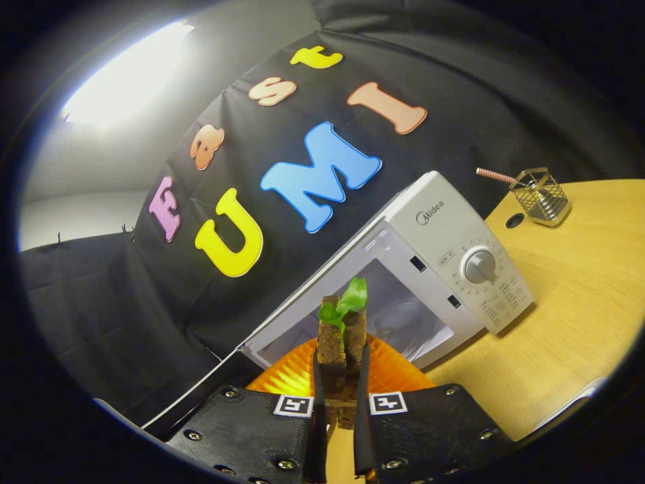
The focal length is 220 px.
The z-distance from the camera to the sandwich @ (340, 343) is 10.6 cm.
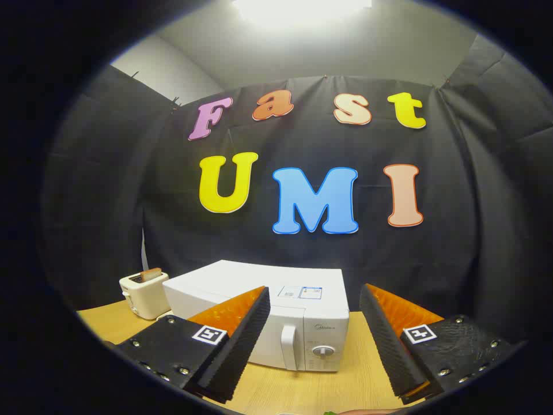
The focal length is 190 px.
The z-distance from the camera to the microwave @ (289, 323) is 25.2 cm.
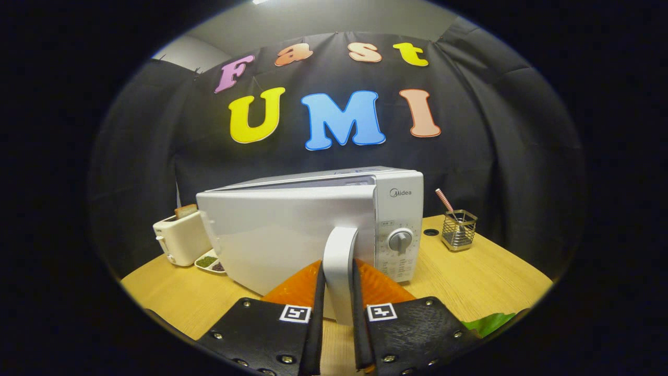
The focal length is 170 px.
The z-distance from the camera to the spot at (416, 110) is 60.9 cm.
